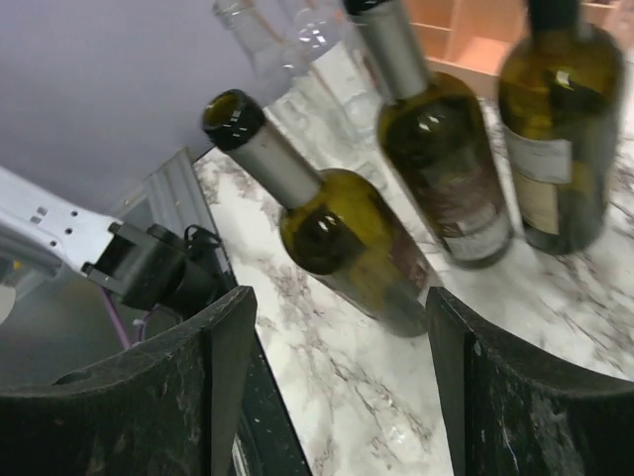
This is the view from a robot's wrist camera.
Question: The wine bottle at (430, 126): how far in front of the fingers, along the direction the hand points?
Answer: approximately 136mm

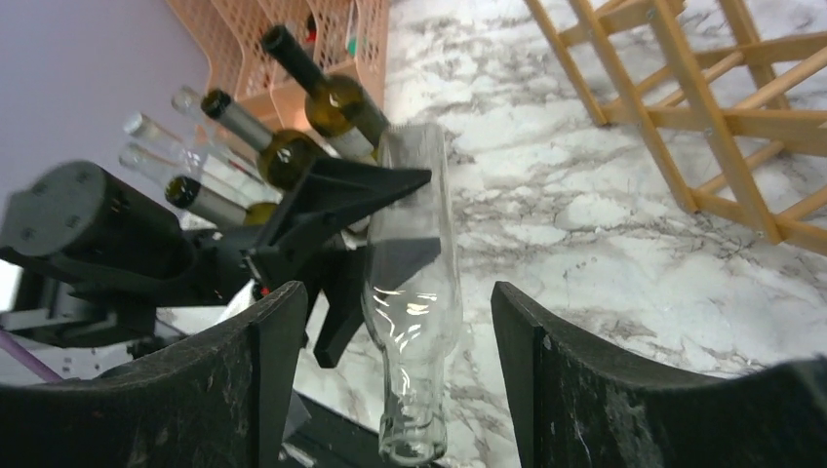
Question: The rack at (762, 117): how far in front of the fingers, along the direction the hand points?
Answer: approximately 167mm

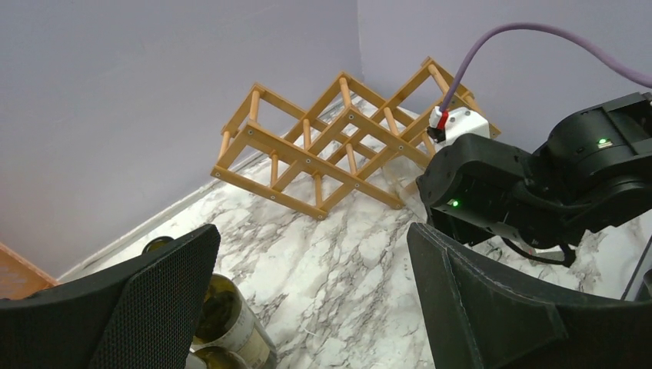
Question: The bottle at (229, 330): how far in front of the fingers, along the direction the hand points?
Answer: approximately 27mm

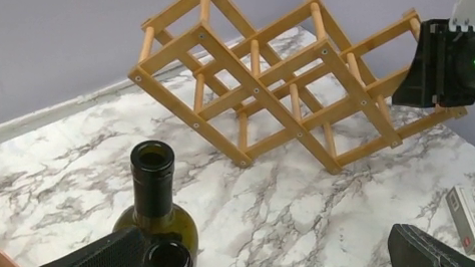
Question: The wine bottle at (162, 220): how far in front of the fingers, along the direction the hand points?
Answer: approximately 112mm

